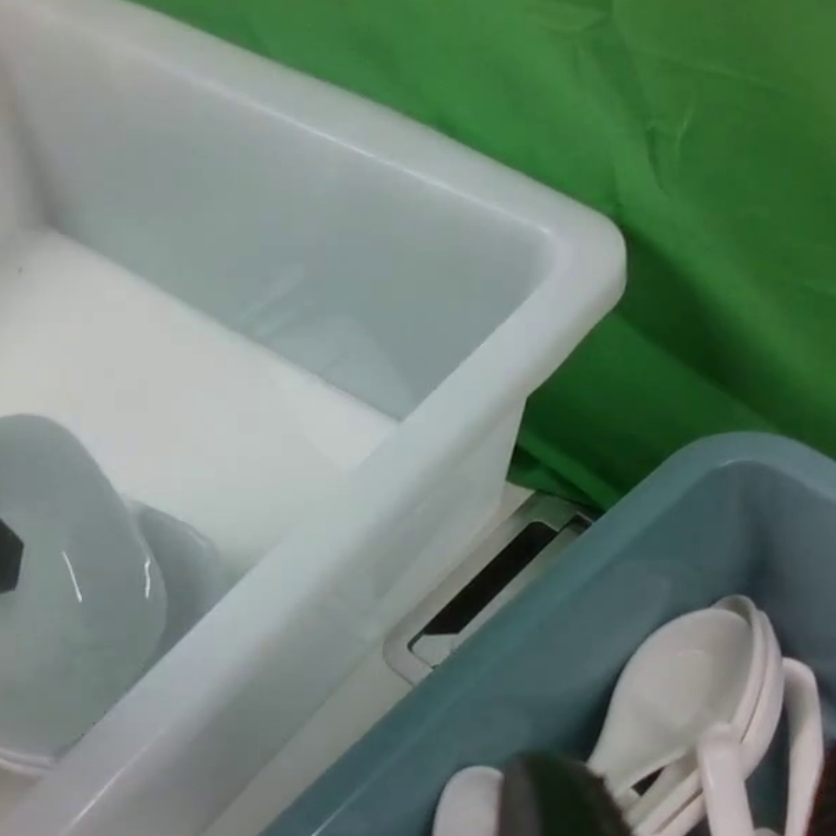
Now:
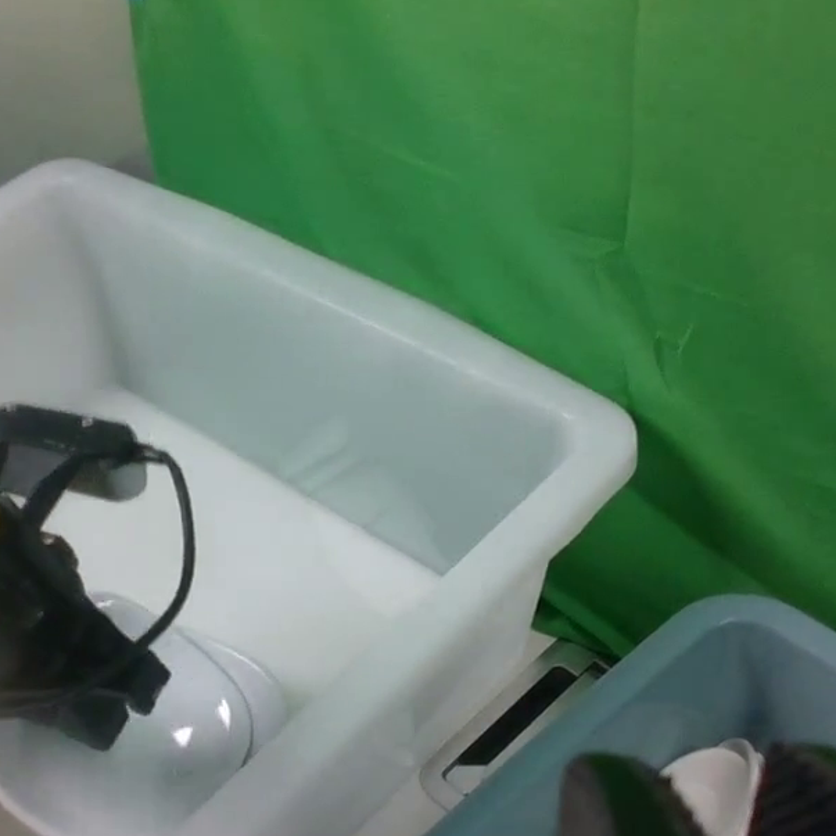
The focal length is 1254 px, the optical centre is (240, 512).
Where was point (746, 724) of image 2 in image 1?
[747, 578]
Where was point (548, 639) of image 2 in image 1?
[524, 492]
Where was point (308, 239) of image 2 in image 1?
[245, 38]
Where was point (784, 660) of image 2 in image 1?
[791, 505]
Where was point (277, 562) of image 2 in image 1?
[225, 416]
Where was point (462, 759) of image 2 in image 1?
[430, 627]
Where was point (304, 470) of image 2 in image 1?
[252, 313]
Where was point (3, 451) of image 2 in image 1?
moved
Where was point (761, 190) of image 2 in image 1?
out of view
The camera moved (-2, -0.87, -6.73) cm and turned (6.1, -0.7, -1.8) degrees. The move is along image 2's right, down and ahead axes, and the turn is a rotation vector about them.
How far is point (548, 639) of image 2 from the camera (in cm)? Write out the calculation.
Same point in image 1: (524, 492)
Lens distortion: small
Without the rotation = (524, 492) rotated by (-6.1, 0.7, 1.8) degrees = (540, 635)
Parallax in x = 540 - 548 = -8 px, too small to triangulate
Estimated depth ≈ 62.1 cm
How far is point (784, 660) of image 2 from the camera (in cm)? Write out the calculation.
Same point in image 1: (791, 505)
Lens distortion: small
Without the rotation = (791, 505) rotated by (-6.1, 0.7, 1.8) degrees = (811, 657)
Parallax in x = 811 - 784 = 27 px
Pixels from centre = 811 - 240 = 571 px
Depth = (focal length · move right - pixels from centre · move ahead) / parallax = (1254 · (-2) - 571 · (-6.73)) / 27 = (-2508 - (-3842.83)) / 27 = 1334.83 / 27 = 49.4 cm
